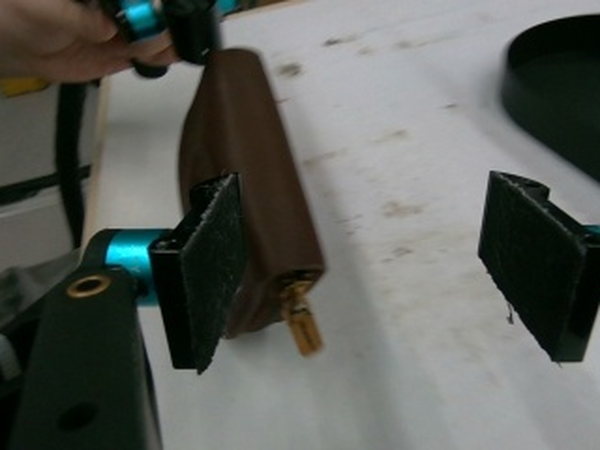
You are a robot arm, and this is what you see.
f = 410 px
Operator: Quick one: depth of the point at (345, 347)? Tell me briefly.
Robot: Approximately 17.7cm.
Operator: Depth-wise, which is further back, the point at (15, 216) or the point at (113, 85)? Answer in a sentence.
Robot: That's the point at (15, 216).
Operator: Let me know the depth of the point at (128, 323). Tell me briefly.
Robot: About 6.3cm from the camera.
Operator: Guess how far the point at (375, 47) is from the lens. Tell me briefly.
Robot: Maybe 38.4cm.
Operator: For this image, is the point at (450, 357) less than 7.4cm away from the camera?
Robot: no
